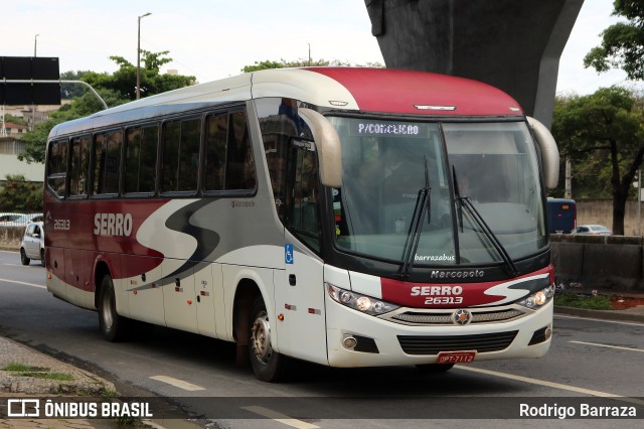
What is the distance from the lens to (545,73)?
24250 mm

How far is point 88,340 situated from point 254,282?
5.24m

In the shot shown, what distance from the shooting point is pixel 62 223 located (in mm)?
18453

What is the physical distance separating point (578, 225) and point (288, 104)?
61072 mm

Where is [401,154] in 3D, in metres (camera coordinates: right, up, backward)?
(0.73, 0.55, -10.60)

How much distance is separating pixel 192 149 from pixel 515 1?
475 inches

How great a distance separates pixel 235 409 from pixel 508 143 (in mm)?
3654

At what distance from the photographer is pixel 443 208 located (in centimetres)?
1043

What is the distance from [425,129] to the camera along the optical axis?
10766 millimetres

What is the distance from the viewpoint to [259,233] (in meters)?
11.7

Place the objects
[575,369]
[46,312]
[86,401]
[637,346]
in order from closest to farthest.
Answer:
[86,401], [575,369], [637,346], [46,312]

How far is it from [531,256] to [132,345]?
23.0ft

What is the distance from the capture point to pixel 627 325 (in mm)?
18875

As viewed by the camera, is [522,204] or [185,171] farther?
[185,171]

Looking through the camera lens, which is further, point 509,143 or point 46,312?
point 46,312

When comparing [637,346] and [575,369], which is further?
[637,346]

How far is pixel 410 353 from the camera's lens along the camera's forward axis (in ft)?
33.3

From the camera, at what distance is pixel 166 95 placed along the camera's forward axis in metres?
15.0

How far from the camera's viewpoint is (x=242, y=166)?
12.2 meters

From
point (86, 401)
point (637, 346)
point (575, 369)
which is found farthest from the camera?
point (637, 346)

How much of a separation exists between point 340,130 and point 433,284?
165 cm

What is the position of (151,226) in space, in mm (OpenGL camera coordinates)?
(-2170, -147, -14688)

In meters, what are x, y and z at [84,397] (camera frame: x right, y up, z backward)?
(-2.05, -1.58, -9.96)
